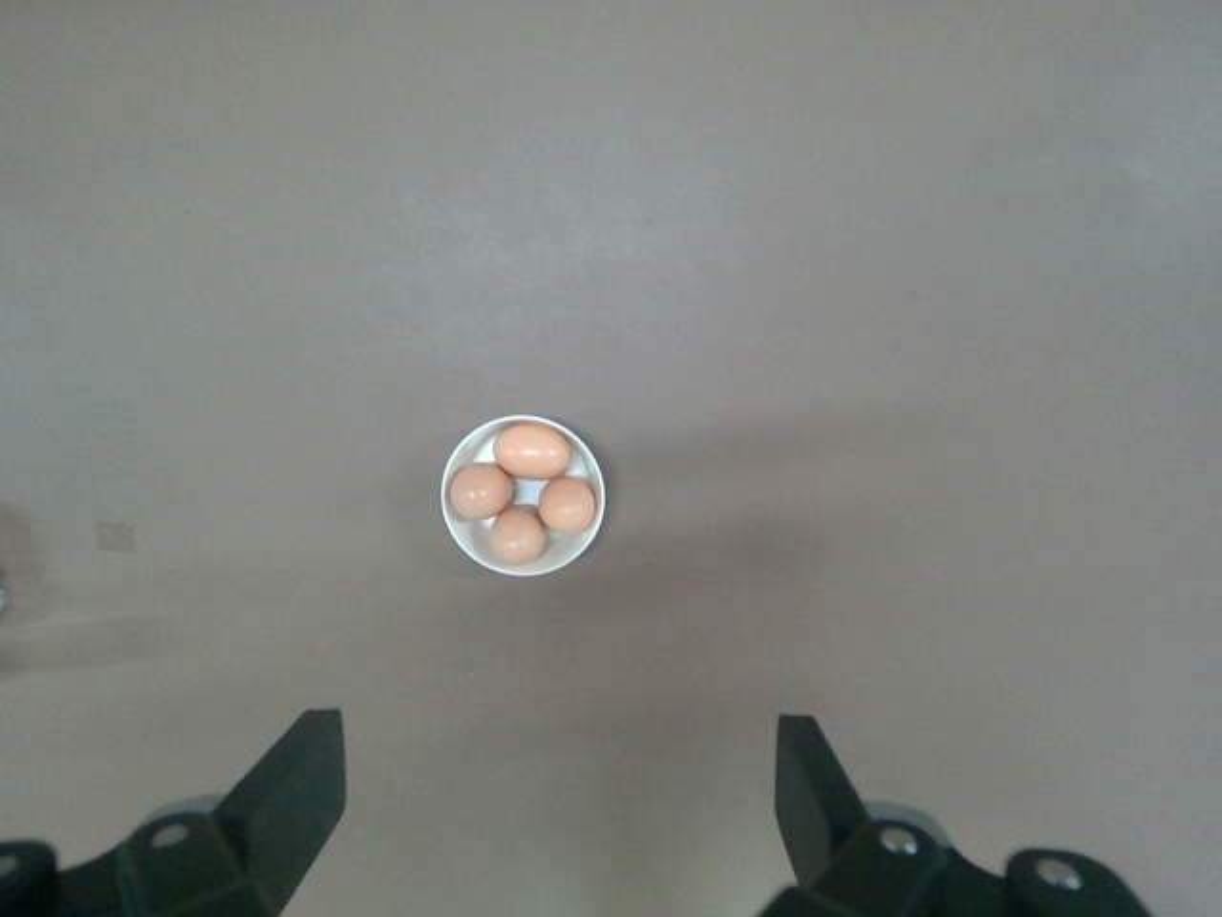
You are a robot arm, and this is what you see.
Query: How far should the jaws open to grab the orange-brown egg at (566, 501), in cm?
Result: About 4.1 cm
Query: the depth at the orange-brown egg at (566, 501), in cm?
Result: About 54.1 cm
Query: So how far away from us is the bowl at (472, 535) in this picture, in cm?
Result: About 55.3 cm
